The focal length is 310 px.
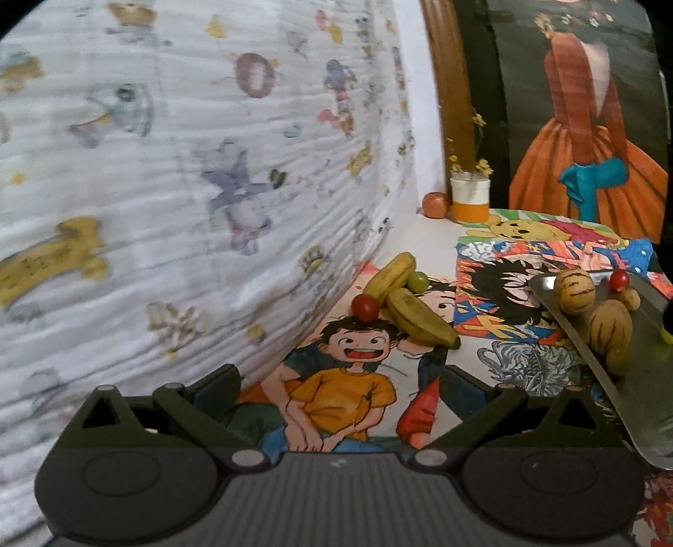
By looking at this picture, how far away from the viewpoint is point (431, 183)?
69.7cm

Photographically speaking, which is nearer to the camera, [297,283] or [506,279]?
[297,283]

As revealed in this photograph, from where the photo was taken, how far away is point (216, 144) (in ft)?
0.510

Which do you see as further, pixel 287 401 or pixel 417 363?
pixel 417 363

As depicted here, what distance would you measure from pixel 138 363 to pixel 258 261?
101mm

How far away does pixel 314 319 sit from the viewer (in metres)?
0.283

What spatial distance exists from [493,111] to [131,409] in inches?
38.82

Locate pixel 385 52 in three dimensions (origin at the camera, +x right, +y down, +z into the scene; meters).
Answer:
(0.076, -0.392, 0.395)

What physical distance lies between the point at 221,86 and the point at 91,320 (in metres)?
0.147

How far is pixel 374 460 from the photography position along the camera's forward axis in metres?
0.059

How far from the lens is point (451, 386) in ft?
0.402

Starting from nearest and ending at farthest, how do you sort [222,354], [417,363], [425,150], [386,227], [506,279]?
[222,354], [417,363], [506,279], [386,227], [425,150]

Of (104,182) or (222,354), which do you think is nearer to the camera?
(104,182)

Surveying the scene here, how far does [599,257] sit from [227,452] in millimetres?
538

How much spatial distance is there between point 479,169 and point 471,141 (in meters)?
0.169

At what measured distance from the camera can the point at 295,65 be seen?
195 mm

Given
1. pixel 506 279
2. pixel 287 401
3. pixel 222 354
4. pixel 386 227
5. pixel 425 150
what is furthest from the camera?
pixel 425 150

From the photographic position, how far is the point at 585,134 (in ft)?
1.991

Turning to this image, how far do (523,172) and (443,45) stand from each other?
1.446 ft

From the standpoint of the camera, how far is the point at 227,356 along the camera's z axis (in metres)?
0.189

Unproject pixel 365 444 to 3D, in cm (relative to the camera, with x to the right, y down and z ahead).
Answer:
(1.7, 9.9, 18.6)

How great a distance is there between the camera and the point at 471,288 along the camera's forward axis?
36.0 centimetres

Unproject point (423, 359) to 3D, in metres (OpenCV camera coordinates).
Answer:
(0.074, 0.058, 0.260)
